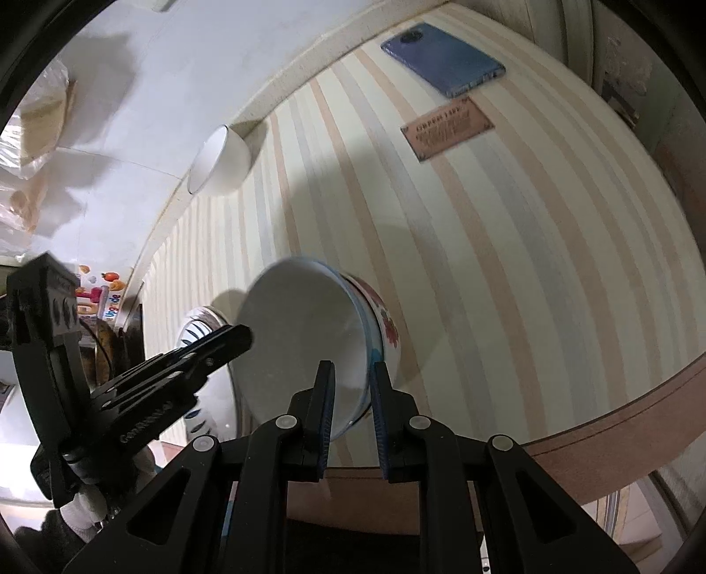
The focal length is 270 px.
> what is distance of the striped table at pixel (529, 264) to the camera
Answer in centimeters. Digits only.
14.7
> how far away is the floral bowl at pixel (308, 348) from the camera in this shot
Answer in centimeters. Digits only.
18.1
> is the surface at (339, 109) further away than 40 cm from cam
Nope
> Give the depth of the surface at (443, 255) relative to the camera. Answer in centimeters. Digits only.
18.2
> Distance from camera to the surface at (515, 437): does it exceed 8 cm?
Yep
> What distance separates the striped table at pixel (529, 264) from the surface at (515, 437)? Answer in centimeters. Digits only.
11.4
